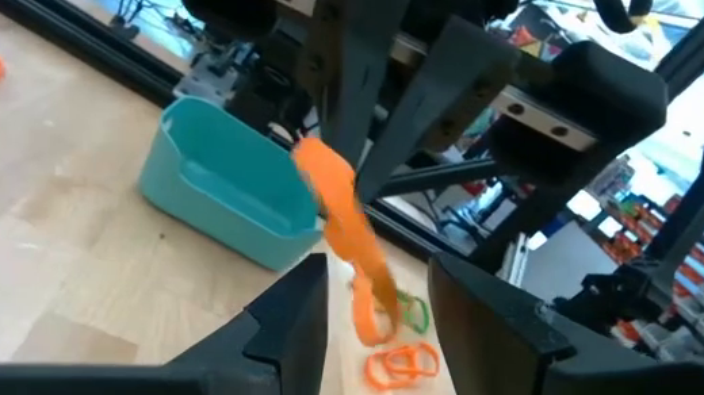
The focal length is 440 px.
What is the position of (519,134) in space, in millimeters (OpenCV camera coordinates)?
(75, -28, 199)

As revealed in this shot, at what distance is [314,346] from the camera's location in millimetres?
85

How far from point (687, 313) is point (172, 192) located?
355.8 cm

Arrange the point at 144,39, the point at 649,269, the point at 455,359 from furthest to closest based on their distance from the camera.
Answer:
the point at 649,269
the point at 144,39
the point at 455,359

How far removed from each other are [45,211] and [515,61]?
26.6cm

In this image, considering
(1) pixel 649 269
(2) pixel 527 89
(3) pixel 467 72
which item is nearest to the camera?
(3) pixel 467 72

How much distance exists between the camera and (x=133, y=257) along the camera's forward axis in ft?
0.89

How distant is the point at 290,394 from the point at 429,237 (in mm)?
568

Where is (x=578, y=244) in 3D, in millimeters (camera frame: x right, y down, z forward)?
(1813, 376, 3564)

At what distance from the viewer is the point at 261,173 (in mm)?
398

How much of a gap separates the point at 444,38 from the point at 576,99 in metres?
0.07

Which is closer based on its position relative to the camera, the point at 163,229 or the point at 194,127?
the point at 163,229

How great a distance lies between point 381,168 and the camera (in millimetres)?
136

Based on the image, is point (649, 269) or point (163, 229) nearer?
point (163, 229)

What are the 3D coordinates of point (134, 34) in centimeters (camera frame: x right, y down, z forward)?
(-26.5, -19.9, 52.3)

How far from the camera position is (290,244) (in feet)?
1.08

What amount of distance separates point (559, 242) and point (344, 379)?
3746 mm

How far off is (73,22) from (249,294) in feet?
1.16

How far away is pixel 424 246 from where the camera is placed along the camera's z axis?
570 millimetres

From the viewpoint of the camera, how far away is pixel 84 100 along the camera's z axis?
36.6cm

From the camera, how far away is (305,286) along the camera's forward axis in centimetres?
8.4

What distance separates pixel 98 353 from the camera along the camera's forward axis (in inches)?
8.25

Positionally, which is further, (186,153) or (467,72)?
(186,153)
